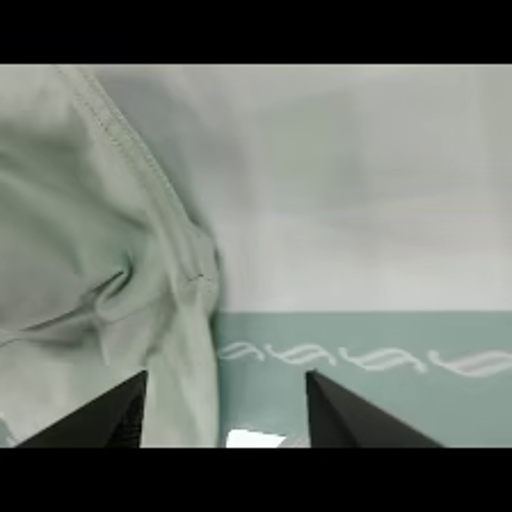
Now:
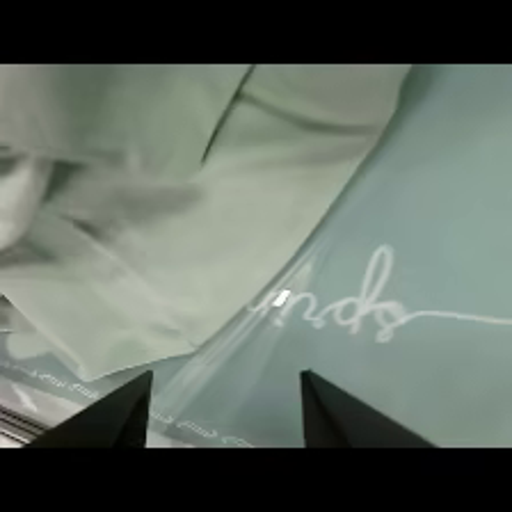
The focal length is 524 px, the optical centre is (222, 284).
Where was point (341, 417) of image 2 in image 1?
on the gripper
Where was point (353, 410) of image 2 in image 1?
on the gripper
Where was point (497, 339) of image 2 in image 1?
out of view
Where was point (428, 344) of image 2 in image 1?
out of view
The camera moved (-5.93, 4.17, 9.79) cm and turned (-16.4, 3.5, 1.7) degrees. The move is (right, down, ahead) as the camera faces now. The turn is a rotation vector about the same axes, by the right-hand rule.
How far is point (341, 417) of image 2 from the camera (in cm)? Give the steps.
Match in image 1: it moves with the camera, so can't triangulate
Estimated depth ≈ 15.2 cm
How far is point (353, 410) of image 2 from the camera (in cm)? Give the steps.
Match in image 1: it moves with the camera, so can't triangulate
Estimated depth ≈ 15.6 cm
